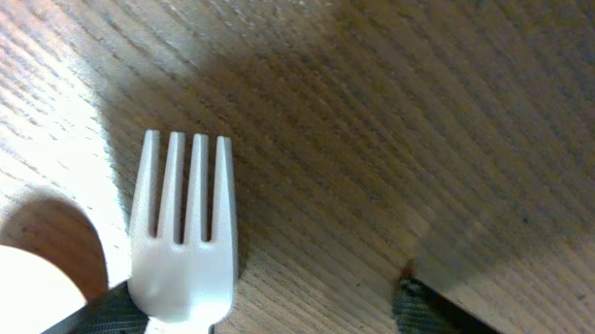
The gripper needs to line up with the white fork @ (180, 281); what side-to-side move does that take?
Left: 1.9 centimeters
